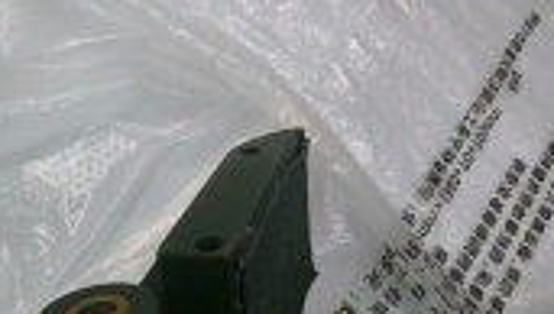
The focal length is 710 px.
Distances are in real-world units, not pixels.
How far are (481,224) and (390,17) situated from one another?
48 mm

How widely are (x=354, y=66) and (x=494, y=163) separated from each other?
0.037 meters

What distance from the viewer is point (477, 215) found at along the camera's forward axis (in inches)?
5.54

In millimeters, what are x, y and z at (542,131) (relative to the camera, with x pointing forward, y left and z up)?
(153, -60, 6)

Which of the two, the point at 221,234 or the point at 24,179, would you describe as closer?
the point at 221,234

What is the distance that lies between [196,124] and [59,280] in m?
0.034

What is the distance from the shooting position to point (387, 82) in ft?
0.470

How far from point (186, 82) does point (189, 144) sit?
1.1 centimetres

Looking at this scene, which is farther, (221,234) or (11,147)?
(11,147)

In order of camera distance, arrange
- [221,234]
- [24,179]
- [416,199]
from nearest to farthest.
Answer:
[221,234]
[24,179]
[416,199]

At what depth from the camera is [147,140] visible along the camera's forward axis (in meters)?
0.125

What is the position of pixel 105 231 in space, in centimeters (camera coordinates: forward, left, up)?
(11.8, 2.6, -1.2)

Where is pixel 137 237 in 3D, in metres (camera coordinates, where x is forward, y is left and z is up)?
(0.119, 0.022, -0.013)

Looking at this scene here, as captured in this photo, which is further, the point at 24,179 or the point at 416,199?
the point at 416,199

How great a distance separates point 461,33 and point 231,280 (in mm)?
102

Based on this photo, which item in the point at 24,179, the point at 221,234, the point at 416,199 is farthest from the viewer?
the point at 416,199

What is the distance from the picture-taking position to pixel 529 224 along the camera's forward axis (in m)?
0.144

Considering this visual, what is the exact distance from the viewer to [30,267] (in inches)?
4.48

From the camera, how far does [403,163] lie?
0.455 ft

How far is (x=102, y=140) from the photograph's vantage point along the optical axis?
0.122m

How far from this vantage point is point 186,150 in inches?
4.95

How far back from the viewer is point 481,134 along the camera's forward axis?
14.7 centimetres

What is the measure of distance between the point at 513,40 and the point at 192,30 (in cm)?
7.4
